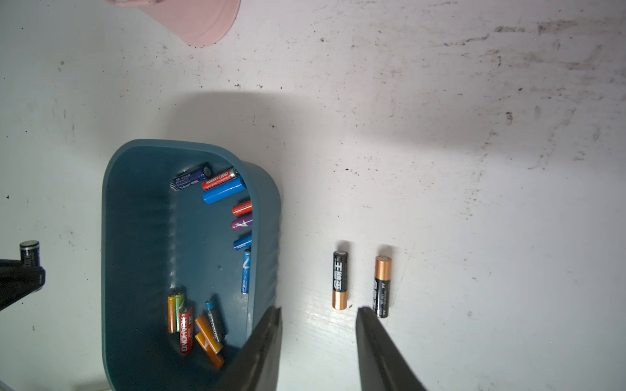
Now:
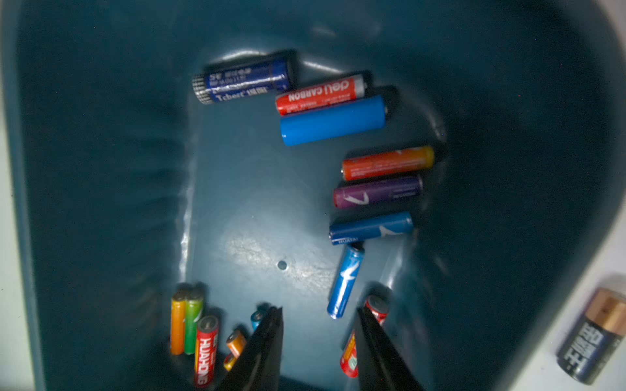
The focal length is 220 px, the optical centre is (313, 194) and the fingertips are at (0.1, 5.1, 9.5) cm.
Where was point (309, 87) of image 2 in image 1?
[213, 177]
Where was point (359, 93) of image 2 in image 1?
[232, 175]
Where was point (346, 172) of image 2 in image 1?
[234, 212]
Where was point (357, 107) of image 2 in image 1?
[231, 182]
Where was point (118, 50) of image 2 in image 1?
[137, 180]
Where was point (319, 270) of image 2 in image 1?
[234, 267]
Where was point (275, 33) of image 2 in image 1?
[199, 157]
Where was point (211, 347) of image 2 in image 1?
[187, 324]
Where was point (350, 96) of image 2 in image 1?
[229, 177]
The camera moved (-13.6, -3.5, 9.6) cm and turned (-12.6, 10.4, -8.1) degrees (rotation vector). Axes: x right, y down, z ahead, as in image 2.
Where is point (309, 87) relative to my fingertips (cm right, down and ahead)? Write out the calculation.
Same point in image 1: (213, 177)
Lens distortion: small
Corrected for the turn = (213, 177) rotated by (12.6, -10.4, 8.1) degrees = (160, 102)
Shift in x = 160 - 309 = -149 px
Pixels from centre = 160 - 313 = -153 px
Depth = (focal length × move right - pixels from centre × move ahead) / shift = (220 × (-13.6) - (-153) × 9.6) / (-149) = (-2992 - (-1468.8)) / (-149) = -1523.2 / (-149) = 10.2 cm
Right of the camera ≈ -0.2 cm
Down from the camera ≈ -4.6 cm
From the fingertips = (right, down, depth) - fingertips = (-0.2, -4.6, 10.2) - (0.1, 5.1, 9.5) = (-0.3, -9.7, 0.7) cm
Would closing now pinch that exact spot? no
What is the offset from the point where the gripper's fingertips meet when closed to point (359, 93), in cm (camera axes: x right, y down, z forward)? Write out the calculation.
Same point in image 1: (232, 175)
Lens distortion: small
Corrected for the turn = (232, 175) rotated by (12.6, -10.4, 8.1) degrees = (185, 104)
Shift in x = 185 - 359 = -174 px
Pixels from centre = 185 - 313 = -128 px
Depth = (focal length × move right - pixels from centre × move ahead) / shift = (220 × (-13.6) - (-128) × 9.6) / (-174) = (-2992 - (-1228.8)) / (-174) = -1763.2 / (-174) = 10.1 cm
Right of the camera ≈ 2.1 cm
Down from the camera ≈ -4.3 cm
From the fingertips = (right, down, depth) - fingertips = (2.1, -4.3, 10.1) - (0.1, 5.1, 9.5) = (2.0, -9.4, 0.6) cm
Would closing now pinch that exact spot? no
